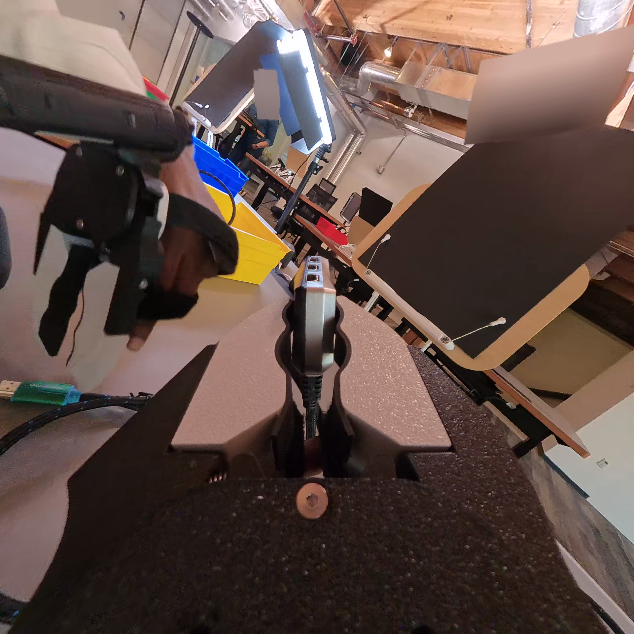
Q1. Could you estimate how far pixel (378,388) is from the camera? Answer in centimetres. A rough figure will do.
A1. 8 centimetres.

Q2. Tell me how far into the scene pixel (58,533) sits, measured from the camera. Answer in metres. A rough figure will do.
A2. 0.14 metres.

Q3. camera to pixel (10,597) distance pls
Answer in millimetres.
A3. 119 millimetres.

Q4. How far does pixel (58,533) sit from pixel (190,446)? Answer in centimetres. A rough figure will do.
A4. 16 centimetres.

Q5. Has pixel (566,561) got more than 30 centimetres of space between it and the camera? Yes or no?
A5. Yes.

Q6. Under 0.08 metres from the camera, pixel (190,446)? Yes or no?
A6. Yes.

